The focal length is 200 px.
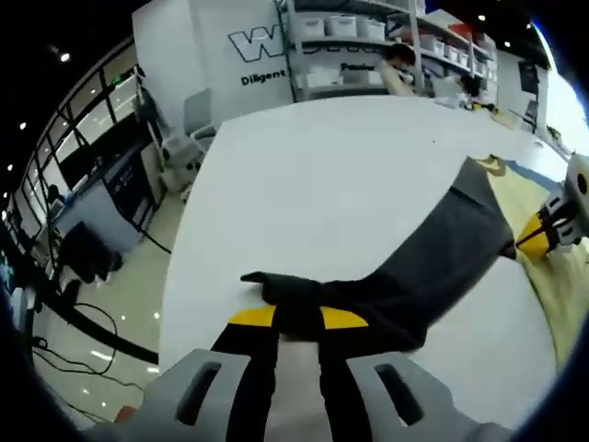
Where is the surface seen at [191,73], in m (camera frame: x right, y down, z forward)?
(-1.095, -1.506, 1.343)

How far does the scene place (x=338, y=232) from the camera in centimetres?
18.4

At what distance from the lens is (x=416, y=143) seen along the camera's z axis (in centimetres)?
31.5

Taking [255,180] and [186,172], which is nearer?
[255,180]

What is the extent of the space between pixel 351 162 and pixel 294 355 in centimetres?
25.9

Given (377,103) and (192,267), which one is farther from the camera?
(377,103)

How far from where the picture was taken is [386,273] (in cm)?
13.4

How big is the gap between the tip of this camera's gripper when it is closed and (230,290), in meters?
0.064

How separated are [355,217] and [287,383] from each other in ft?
0.531

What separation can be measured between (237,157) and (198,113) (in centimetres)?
164.1

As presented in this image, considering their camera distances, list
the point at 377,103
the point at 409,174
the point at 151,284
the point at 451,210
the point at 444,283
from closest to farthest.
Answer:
the point at 444,283, the point at 451,210, the point at 409,174, the point at 377,103, the point at 151,284

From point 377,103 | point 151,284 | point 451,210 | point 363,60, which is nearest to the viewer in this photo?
point 451,210

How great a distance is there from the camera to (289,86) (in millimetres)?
1964

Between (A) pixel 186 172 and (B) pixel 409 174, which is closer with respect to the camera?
(B) pixel 409 174

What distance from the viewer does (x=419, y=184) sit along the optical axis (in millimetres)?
220

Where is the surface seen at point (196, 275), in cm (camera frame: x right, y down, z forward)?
(-10.0, 5.4, 16.7)

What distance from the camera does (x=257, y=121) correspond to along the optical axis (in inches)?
22.33

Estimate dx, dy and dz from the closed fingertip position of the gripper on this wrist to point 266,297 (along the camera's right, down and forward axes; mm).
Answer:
(-23, 9, 17)

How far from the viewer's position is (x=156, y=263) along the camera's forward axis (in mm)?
1193

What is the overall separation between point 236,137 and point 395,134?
0.386m

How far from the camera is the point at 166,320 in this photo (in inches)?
5.16

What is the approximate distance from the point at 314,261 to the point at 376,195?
0.113 meters

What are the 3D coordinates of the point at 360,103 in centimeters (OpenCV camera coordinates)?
(22.5, -43.1, 60.3)

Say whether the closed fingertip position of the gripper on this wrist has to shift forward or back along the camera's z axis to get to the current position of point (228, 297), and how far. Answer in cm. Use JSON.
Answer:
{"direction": "forward", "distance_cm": 2.4}

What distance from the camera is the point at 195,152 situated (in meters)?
1.592

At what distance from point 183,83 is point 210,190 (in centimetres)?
202.8

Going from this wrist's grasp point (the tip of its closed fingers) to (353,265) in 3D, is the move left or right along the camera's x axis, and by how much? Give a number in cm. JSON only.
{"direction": "right", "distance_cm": 4.8}
